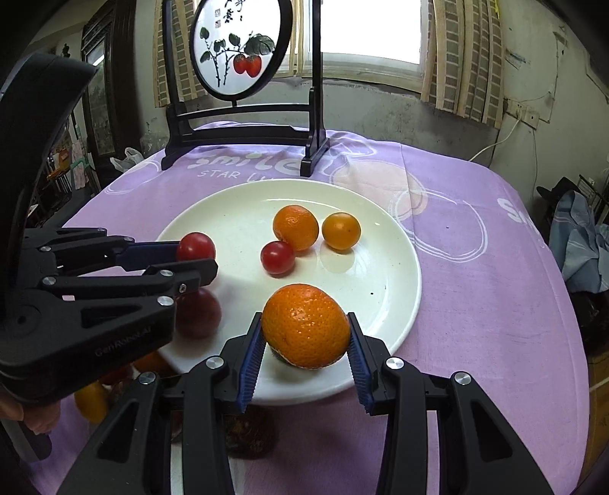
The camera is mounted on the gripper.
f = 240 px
Q: In this image, which is closer: the white plate or the orange?
Options: the white plate | the orange
A: the orange
Q: From the camera, how far is the red tomato?
Options: 100 mm | 410 mm | 203 mm
A: 203 mm
Q: Let's figure out how wide the red tomato is.
Options: 31 mm | 16 mm | 9 mm
A: 31 mm
Q: The smaller yellow-orange fruit and the black framed screen: which of them is farther from the lens?
Options: the smaller yellow-orange fruit | the black framed screen
A: the black framed screen
Q: Give me the width of the smaller yellow-orange fruit, please.
Options: 66 mm | 39 mm
A: 39 mm
Q: distance the black framed screen at pixel x=243, y=95 and the orange at pixel x=305, y=325
Options: 96 mm | 928 mm | 204 mm | 435 mm
A: 435 mm
